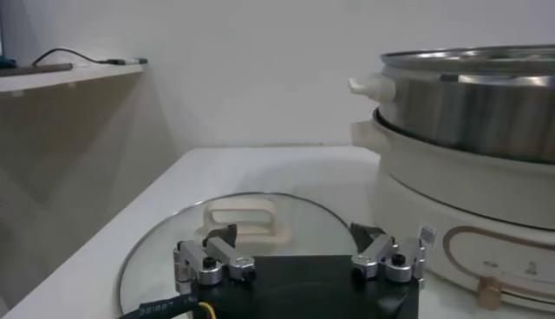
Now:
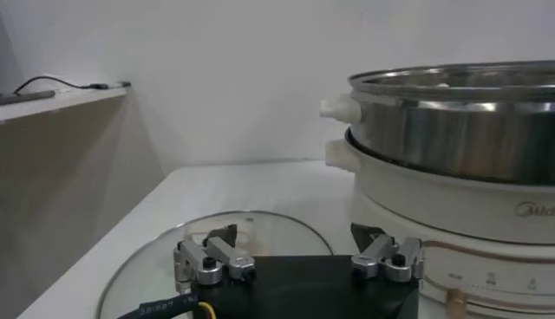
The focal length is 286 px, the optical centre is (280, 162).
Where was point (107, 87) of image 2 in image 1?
[124, 63]
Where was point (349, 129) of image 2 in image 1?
[378, 110]
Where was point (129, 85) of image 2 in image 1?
[146, 62]
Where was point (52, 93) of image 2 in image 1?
[70, 66]
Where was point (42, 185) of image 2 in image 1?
[57, 160]
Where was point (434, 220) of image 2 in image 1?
[468, 204]
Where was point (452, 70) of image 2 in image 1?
[491, 53]
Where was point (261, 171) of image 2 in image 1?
[276, 154]
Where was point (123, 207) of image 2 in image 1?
[136, 186]
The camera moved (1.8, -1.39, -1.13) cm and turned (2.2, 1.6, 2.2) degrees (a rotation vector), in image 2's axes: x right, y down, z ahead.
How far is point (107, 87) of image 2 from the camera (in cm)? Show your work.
In image 1: (124, 63)
Lens distortion: small
Corrected for the turn = (124, 63) rotated by (-2.2, -1.6, -2.2) degrees = (112, 80)
Parallax in y = 80 - 87 = -7 px, too small to triangulate
Estimated depth ≈ 63.6 cm
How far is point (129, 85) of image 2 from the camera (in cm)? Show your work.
In image 1: (146, 62)
Lens distortion: small
Corrected for the turn = (146, 62) rotated by (-2.2, -1.6, -2.2) degrees = (134, 78)
Parallax in y = 78 - 85 = -7 px, too small to triangulate
Estimated depth ≈ 67.7 cm
